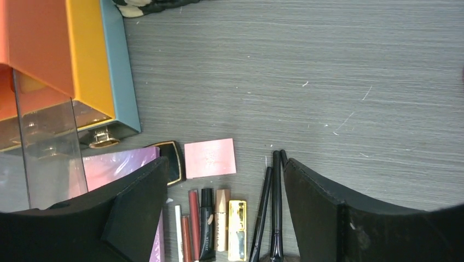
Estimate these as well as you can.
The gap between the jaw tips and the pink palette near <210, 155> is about 7.8 inches.
